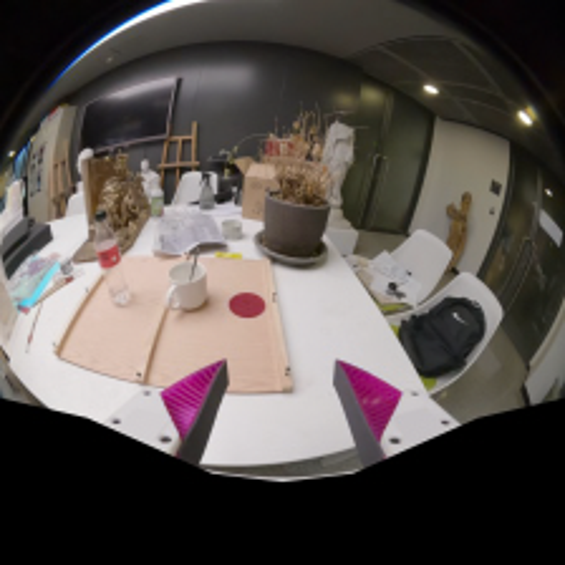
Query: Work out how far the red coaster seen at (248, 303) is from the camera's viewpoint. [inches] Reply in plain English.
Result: Around 21 inches.
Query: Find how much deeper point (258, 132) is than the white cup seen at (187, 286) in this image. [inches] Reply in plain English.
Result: By about 67 inches.
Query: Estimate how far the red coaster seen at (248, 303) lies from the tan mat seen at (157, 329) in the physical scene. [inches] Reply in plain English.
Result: 9 inches or so.
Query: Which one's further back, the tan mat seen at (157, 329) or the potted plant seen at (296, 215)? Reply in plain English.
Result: The potted plant is deeper.
